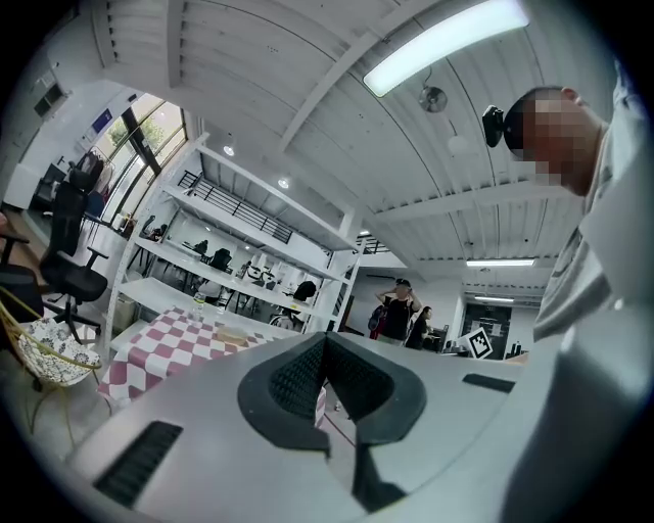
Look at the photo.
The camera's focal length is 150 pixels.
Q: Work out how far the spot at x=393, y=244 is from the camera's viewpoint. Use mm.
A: The depth is 3073 millimetres.
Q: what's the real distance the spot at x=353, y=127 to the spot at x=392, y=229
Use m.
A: That's roughly 2.103 metres.
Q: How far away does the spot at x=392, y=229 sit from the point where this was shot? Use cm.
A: Roughly 296.3 centimetres from the viewpoint.
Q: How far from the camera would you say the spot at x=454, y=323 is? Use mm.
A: 3376 millimetres, roughly.
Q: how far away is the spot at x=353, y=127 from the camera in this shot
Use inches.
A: 53.4 inches, roughly.
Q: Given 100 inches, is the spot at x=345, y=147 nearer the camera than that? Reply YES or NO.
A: YES
